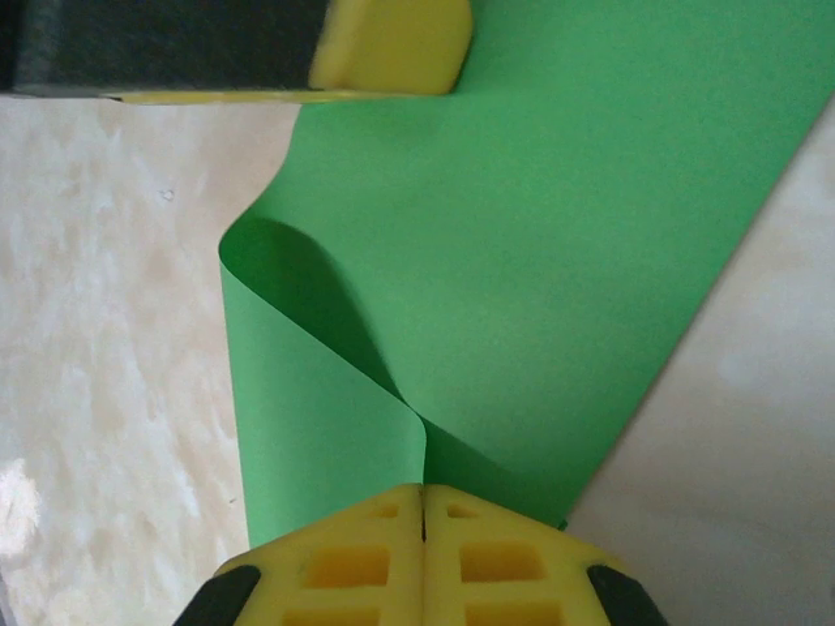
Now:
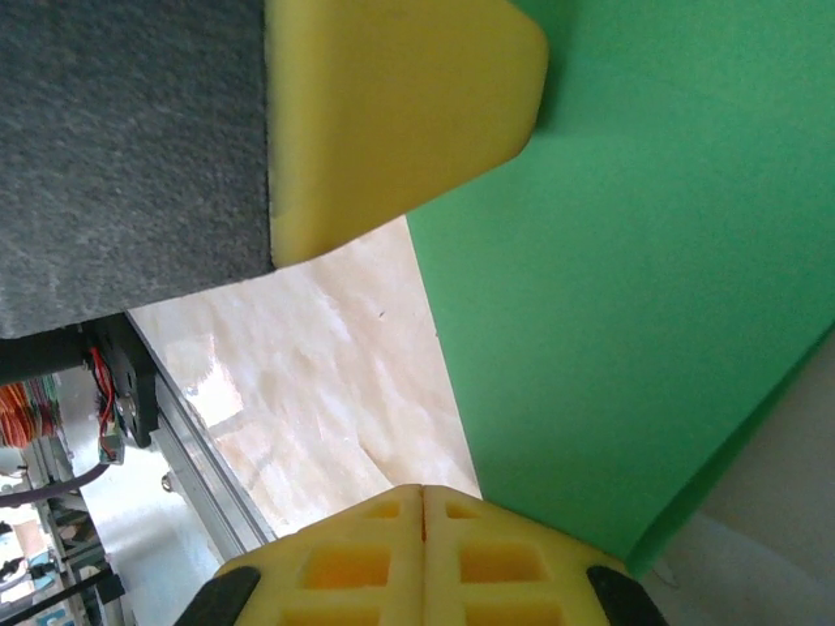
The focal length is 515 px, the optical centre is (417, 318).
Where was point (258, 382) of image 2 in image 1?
[90, 539]
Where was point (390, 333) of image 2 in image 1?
[236, 519]
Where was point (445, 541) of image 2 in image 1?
on the gripper
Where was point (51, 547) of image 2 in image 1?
out of view
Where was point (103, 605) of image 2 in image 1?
out of view
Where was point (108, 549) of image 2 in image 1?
out of view
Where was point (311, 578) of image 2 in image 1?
on the gripper
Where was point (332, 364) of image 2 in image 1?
[175, 535]
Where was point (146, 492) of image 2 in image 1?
out of view
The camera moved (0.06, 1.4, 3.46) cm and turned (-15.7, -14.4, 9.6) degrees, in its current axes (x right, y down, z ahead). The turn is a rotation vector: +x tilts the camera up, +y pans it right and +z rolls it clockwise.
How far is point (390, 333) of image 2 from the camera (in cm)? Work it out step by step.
Match in image 1: (236, 519)
Lens distortion: small
With the camera's turn undone = (236, 519) rotated by (15.7, 14.4, -9.6) degrees = (400, 377)
Shift in y = 377 − 333 = 44 px
Pixels from centre = 377 − 318 = 59 px
Depth = (focal length × move down − pixels from centre × move ahead) ÷ shift = (515 × 1.4 − 59 × 3.46) ÷ 44 = (721 − 204.14) ÷ 44 = 516.86 ÷ 44 = 11.7 cm
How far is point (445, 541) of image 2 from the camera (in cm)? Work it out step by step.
Match in image 1: it moves with the camera, so can't triangulate
Depth by eye ≈ 7.0 cm
